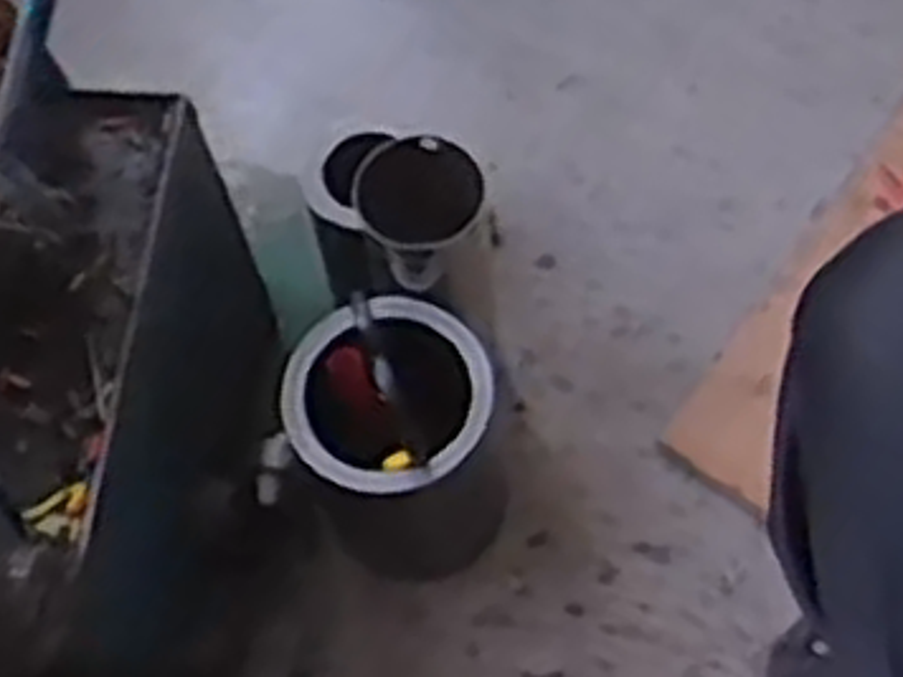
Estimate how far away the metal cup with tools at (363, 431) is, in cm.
92.6
